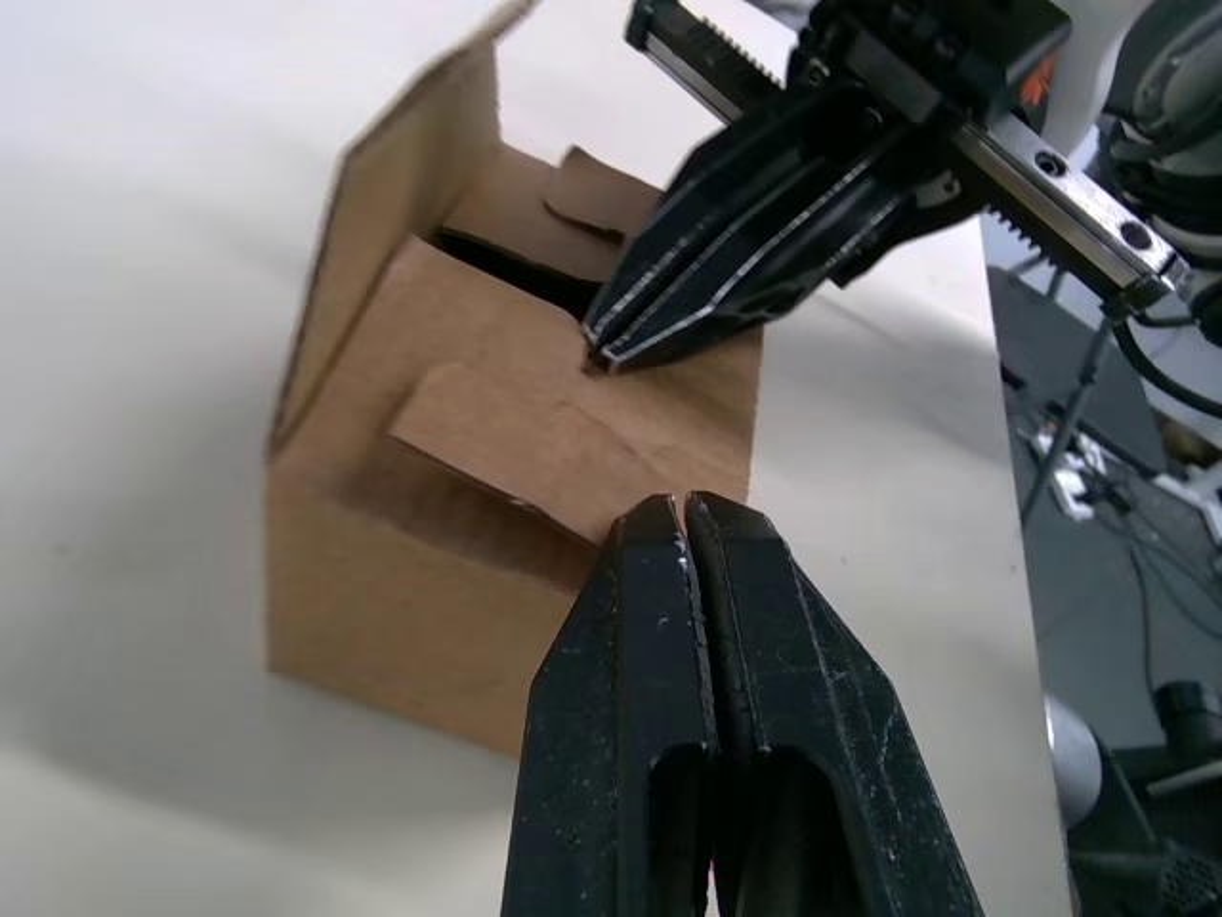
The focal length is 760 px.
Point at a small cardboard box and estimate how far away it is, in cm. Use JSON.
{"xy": [451, 467], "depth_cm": 9.4}
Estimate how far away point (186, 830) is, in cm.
12.2
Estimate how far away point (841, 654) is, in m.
0.07
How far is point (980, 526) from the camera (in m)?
0.26
